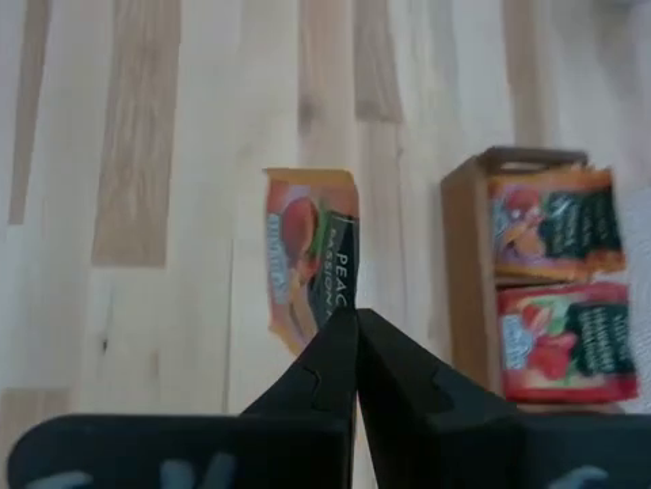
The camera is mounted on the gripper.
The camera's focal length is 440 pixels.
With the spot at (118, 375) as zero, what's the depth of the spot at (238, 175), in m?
0.04

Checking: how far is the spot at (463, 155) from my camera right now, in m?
0.34

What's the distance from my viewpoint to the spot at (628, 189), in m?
0.37

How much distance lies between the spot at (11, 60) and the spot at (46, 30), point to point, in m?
0.03

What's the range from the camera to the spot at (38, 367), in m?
0.26

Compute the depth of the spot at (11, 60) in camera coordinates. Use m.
0.29

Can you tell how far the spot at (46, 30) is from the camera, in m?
0.30

